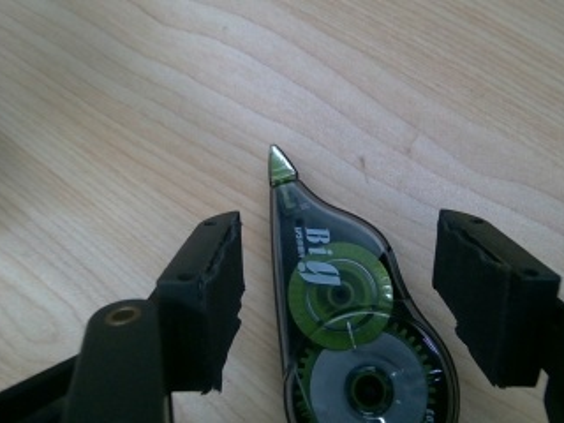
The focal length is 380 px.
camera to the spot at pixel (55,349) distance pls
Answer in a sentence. The camera sees the spot at pixel (55,349) at a depth of 12.6 cm.
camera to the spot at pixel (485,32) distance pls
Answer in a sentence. The camera sees the spot at pixel (485,32) at a depth of 14.5 cm.
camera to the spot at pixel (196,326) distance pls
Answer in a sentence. The camera sees the spot at pixel (196,326) at a depth of 7.0 cm.
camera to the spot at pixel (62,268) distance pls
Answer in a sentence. The camera sees the spot at pixel (62,268) at a depth of 13.2 cm.
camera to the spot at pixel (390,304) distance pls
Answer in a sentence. The camera sees the spot at pixel (390,304) at a depth of 10.6 cm.
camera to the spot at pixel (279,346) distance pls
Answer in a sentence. The camera sees the spot at pixel (279,346) at a depth of 12.2 cm.
